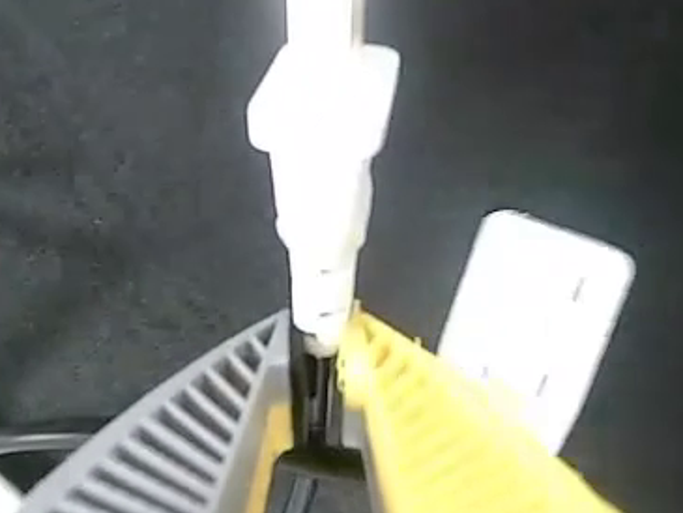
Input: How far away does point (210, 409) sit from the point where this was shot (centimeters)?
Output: Looks like 10.6 centimeters.
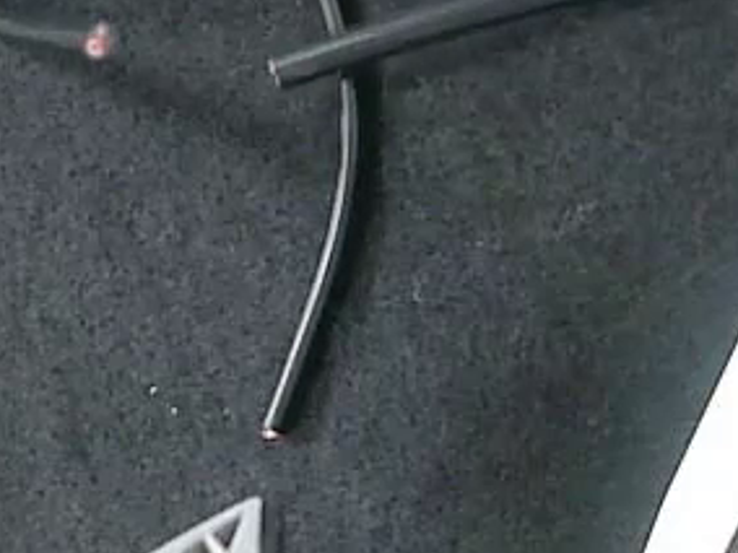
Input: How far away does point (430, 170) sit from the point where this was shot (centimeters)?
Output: Looks like 15.9 centimeters.
